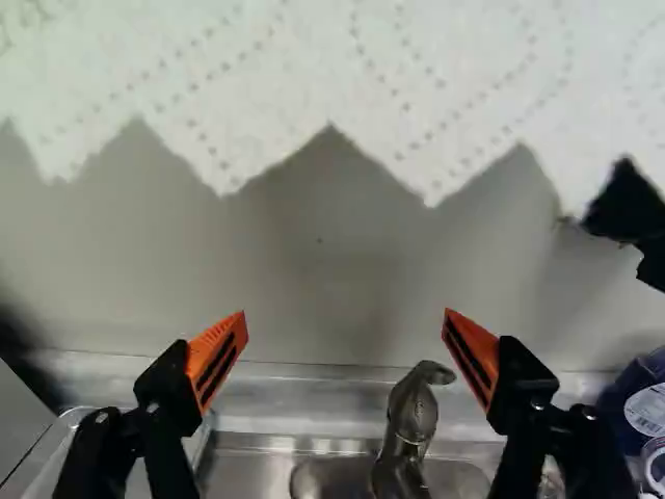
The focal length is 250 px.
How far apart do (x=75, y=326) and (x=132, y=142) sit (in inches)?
11.84

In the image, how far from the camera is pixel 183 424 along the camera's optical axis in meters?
0.11

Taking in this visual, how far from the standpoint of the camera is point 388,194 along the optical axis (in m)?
0.24

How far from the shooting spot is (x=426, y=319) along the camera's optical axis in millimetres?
325

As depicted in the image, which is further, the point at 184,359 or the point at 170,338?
the point at 170,338

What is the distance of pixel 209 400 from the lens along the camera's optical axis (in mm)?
135

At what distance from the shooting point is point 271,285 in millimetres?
301

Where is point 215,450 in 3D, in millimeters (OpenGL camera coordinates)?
(-180, -270, -349)

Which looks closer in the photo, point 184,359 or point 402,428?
point 184,359

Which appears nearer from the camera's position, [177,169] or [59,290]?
[177,169]

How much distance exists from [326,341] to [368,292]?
101mm

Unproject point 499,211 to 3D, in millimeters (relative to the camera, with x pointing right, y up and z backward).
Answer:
(159, 50, -250)

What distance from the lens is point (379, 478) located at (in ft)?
0.98

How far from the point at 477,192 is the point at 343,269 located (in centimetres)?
15.8

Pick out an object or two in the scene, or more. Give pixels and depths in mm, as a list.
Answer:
- faucet (411, 420): 227 mm

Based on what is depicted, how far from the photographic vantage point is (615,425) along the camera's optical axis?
339mm

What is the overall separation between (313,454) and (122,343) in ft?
1.05

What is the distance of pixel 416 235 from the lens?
0.27 meters
